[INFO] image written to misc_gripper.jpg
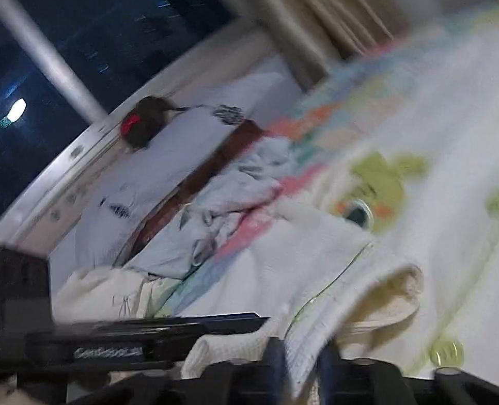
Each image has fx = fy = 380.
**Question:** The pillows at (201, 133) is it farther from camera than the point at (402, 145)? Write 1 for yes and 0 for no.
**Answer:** 1

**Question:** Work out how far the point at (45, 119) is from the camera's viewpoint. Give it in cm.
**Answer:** 117.6 centimetres.

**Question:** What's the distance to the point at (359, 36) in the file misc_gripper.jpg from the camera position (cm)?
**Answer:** 121.0 centimetres.

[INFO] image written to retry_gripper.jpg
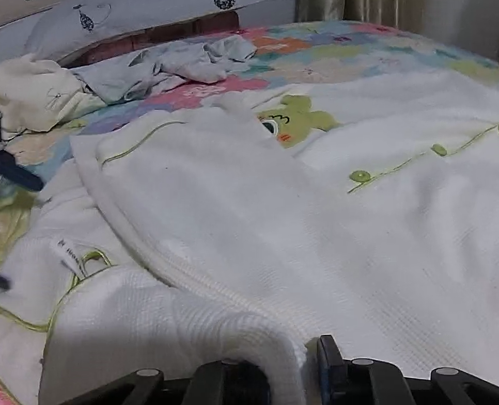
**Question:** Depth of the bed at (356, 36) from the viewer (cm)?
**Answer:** 85.6 centimetres.

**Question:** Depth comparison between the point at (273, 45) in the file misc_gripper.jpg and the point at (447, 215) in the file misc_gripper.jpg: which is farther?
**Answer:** The point at (273, 45) in the file misc_gripper.jpg.

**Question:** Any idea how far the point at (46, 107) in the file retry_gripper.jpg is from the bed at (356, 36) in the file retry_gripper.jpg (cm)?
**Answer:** 70.0 centimetres.

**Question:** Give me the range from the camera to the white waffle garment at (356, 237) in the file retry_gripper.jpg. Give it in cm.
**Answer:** 23.9 centimetres.

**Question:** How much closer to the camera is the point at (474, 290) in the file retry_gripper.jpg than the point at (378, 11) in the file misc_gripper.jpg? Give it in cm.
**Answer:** 106.4 centimetres.

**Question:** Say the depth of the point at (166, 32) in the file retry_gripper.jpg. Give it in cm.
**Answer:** 90.3 centimetres.

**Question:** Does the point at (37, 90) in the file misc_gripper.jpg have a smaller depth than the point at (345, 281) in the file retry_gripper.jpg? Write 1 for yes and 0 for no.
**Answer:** 0

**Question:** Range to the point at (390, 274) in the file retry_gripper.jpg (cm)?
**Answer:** 21.4 centimetres.

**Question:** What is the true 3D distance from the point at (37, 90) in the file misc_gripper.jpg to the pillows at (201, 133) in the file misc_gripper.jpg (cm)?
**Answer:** 72.0 centimetres.

